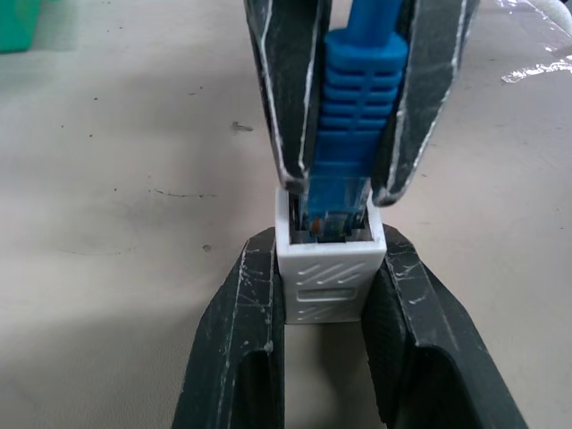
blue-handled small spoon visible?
no
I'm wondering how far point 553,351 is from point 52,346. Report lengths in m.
0.122m
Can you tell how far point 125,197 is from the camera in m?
0.112m
